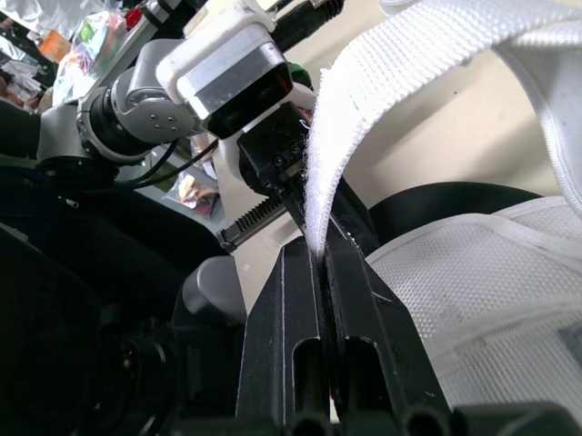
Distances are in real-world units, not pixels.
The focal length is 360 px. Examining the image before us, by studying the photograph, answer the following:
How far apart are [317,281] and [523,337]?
8.0 centimetres

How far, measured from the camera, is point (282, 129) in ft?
0.551

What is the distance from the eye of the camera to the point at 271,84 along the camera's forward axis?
0.138 m

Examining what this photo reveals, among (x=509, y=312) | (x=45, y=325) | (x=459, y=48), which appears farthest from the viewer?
(x=45, y=325)

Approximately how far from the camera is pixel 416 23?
0.067m

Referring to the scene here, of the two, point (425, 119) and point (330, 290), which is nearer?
point (330, 290)

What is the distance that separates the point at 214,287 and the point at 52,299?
200 mm

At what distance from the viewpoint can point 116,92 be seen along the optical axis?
24.8 cm

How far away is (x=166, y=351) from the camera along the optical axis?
0.343 m

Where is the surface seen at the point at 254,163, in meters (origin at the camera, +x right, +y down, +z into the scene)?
(-0.018, -0.027, 0.165)

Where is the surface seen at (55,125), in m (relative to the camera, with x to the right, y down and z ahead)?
(-0.193, -0.079, 0.284)

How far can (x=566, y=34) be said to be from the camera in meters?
0.065

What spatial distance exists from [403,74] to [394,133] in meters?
0.175

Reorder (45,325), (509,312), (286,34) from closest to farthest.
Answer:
(509,312) → (286,34) → (45,325)

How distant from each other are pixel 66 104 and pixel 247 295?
225 mm

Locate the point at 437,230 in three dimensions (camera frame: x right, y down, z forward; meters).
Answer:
(0.062, 0.003, 0.153)

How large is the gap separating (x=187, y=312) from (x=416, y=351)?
405 mm

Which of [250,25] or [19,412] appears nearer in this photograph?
[250,25]

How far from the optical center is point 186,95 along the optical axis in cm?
12.5

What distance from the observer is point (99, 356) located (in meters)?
0.276

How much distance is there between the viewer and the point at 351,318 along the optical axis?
63mm

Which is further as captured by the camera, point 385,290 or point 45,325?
point 45,325

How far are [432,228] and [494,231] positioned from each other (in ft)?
0.078
